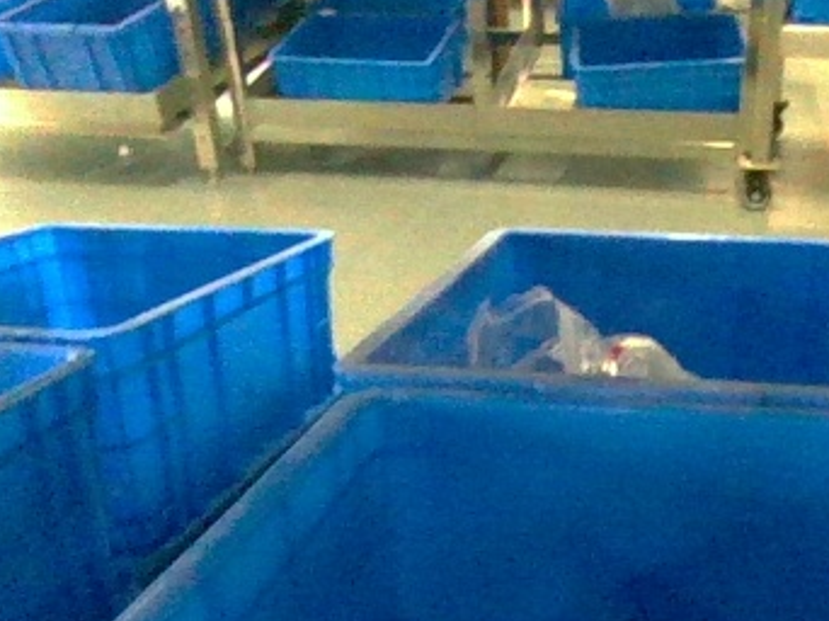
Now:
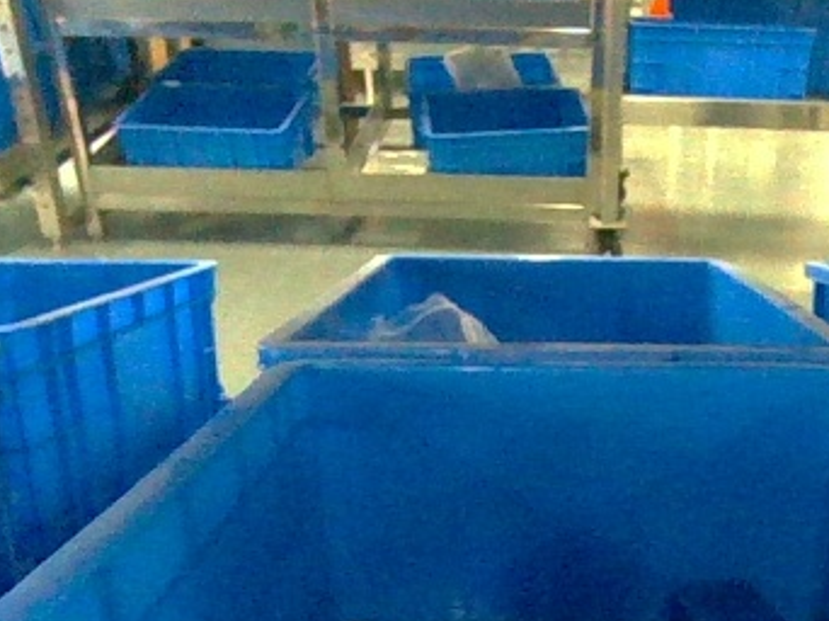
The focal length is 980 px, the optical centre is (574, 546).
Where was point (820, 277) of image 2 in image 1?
out of view
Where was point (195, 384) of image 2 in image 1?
[306, 359]
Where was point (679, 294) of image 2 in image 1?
[805, 286]
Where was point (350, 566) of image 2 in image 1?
[419, 594]
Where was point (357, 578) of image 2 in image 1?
[426, 606]
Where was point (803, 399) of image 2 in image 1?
out of view
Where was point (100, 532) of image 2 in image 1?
out of view
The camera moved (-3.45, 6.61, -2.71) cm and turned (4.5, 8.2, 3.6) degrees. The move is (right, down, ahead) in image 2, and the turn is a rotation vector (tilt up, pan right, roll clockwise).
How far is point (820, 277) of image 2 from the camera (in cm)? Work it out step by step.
Same point in image 1: out of view, so can't triangulate
Estimated depth: about 94.2 cm
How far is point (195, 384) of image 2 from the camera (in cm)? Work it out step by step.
Same point in image 1: (306, 359)
Lens distortion: small
Without the rotation = (306, 359) rotated by (-4.5, -8.2, -3.6) degrees = (143, 453)
Parallax in y = 453 - 384 = 69 px
Pixels from centre = 453 - 546 = -93 px
Depth = (focal length * move down - pixels from centre * move ahead) / parallax = (980 * 6.61 - (-93) * (-2.71)) / 69 = (6477.8 - 252.03) / 69 = 6225.77 / 69 = 90.2 cm
